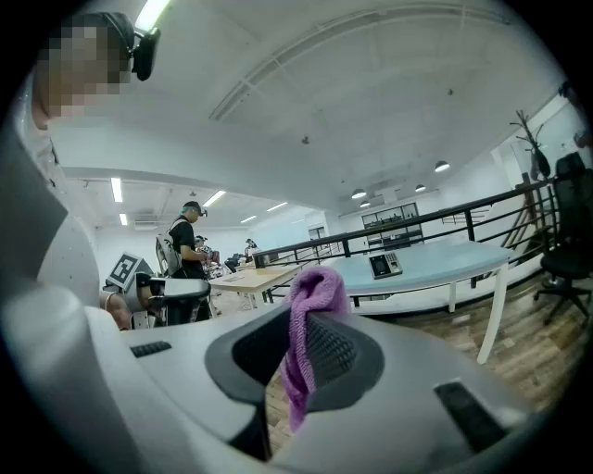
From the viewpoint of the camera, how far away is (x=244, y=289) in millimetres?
1166

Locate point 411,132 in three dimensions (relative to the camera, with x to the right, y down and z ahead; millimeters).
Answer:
(3177, -2818, 2697)

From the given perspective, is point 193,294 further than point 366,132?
No

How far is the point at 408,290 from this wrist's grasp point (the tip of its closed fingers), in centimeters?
73.3

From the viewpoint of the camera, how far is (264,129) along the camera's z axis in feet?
8.368

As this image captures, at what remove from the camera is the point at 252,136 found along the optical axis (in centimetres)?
257.7

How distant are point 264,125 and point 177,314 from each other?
11.023 feet

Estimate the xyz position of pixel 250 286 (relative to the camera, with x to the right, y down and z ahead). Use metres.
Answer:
(-0.401, 0.451, 1.132)

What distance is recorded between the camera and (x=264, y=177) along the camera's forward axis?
2848 mm

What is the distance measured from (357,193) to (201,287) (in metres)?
4.869

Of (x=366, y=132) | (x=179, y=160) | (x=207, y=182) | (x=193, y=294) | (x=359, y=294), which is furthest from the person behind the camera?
(x=366, y=132)

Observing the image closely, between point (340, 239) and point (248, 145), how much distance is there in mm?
2584

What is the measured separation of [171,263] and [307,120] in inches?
134.10

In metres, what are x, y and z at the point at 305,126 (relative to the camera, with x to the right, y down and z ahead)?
(0.182, -2.412, 2.664)

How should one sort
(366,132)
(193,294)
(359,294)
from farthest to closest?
(366,132) > (359,294) > (193,294)

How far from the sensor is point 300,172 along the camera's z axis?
3.884 meters

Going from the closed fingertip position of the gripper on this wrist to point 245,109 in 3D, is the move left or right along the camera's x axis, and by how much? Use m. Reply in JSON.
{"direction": "left", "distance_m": 0.954}

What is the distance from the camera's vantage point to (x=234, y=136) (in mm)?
2251

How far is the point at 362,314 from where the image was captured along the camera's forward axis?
138.7 cm

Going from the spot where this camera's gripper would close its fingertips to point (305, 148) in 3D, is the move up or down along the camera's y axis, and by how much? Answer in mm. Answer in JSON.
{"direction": "up", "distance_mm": 2310}

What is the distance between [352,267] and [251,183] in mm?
2374

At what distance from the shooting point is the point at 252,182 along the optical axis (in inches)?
101.99

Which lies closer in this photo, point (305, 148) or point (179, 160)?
point (179, 160)

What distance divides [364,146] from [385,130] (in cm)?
75.4

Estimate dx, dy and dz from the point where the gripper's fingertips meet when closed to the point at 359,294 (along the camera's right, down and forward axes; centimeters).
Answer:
(34.0, 26.9, 56.6)

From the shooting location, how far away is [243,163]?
2.420 metres

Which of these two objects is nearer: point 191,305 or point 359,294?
point 191,305
